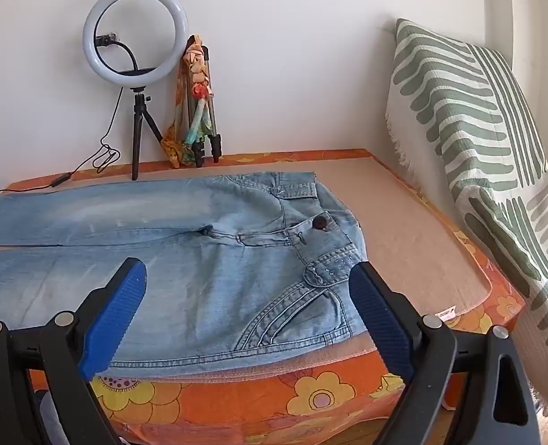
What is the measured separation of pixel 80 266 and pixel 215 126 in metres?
0.472

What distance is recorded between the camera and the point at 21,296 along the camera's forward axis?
0.925 ft

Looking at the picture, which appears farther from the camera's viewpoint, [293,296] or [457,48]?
[457,48]

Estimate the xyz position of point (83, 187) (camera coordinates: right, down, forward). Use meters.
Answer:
(-0.472, -0.077, 0.571)

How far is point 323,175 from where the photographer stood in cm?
64.0

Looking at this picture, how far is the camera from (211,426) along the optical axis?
0.726 feet

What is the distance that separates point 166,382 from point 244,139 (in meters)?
0.642

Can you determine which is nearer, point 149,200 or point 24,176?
point 149,200

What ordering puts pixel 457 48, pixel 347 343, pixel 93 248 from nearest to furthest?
pixel 347 343 → pixel 93 248 → pixel 457 48

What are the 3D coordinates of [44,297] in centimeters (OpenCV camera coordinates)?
(-33.6, 12.6, 29.9)

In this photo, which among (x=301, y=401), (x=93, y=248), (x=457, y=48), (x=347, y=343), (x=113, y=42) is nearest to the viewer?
(x=301, y=401)

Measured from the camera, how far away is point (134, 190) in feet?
1.855

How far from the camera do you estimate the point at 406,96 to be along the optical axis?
0.640 m

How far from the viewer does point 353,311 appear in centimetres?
31.4

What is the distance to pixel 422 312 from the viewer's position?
0.331 metres

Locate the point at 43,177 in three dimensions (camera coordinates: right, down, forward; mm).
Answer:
(-717, -123, 642)

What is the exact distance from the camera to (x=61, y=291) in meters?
0.316

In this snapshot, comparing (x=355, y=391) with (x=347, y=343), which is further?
(x=347, y=343)

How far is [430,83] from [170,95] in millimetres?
676

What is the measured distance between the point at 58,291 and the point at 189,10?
674 millimetres

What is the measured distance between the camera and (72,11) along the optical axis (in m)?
0.413

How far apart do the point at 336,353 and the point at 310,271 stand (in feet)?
0.382

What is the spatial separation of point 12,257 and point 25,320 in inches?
6.92
